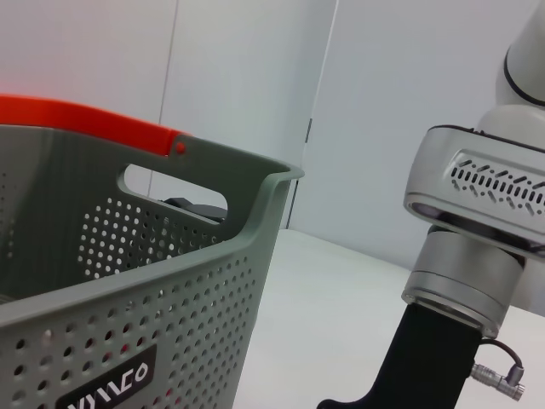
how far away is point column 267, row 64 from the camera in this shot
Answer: 73.9 cm
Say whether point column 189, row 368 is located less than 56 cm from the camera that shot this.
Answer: Yes
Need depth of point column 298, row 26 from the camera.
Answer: 78.4 cm
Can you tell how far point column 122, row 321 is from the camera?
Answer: 21.9 cm
